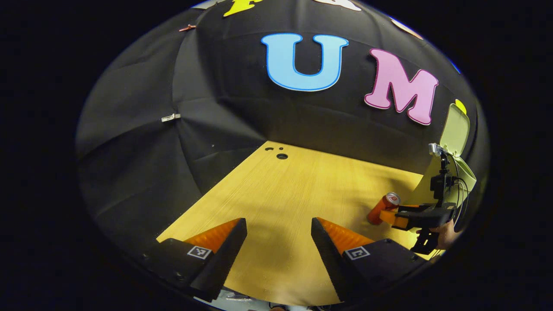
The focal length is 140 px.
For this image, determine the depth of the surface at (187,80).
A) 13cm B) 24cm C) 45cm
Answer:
C)
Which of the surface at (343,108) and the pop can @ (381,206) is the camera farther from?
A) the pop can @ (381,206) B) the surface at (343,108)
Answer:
B)
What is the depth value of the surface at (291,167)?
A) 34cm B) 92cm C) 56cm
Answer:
C)
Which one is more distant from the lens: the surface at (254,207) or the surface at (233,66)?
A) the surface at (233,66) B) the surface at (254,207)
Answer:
A)
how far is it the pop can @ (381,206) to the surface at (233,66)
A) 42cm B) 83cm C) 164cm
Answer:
B)
